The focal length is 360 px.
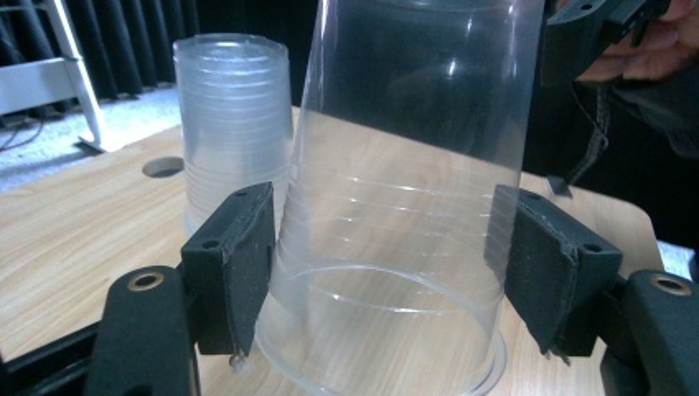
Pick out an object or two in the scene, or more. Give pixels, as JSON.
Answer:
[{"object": "single upturned cup", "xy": [396, 205]}]

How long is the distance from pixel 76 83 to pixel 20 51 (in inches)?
15.85

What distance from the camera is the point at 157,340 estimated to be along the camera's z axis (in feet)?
0.182

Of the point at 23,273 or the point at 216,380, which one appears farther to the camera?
the point at 23,273

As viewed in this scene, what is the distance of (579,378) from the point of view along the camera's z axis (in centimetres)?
24.0

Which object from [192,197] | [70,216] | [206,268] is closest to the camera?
[206,268]

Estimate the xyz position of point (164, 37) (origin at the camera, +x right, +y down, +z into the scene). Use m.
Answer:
(-1.103, -0.960, 2.114)

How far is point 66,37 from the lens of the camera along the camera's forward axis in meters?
1.322

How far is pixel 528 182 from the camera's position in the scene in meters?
0.459

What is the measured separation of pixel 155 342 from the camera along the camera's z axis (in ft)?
0.181

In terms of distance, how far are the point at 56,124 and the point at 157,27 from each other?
0.776 m

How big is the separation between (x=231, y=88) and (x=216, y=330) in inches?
4.26

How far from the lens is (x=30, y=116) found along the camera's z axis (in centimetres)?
173.8

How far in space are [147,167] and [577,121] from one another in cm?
112.9

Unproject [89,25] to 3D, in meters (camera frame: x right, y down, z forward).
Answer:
(-1.298, -0.865, 1.775)

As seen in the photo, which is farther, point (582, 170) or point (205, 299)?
point (582, 170)

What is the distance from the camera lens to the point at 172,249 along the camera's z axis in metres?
0.310

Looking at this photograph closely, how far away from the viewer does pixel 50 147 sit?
5.140 ft
